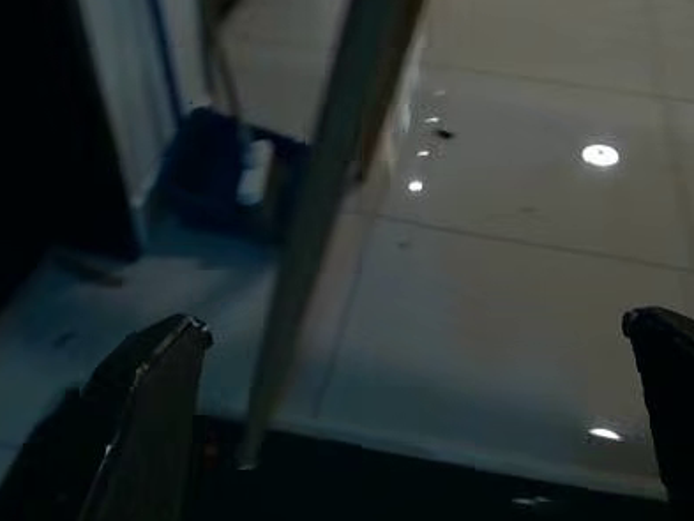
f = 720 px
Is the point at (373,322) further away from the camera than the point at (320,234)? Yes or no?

yes

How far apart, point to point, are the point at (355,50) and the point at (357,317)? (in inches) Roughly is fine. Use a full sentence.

The estimated distance from the point at (357,317) to the point at (355,50) is 23 in.

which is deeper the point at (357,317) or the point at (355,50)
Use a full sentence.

Comparing the point at (355,50) and the point at (357,317), the more distant object is the point at (357,317).

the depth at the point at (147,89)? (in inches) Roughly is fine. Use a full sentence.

From the lens, the point at (147,89) is about 44 in away.

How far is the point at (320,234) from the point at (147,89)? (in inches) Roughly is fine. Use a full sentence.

The vector from the point at (320,234) to the point at (147,89) has a length of 22 in.

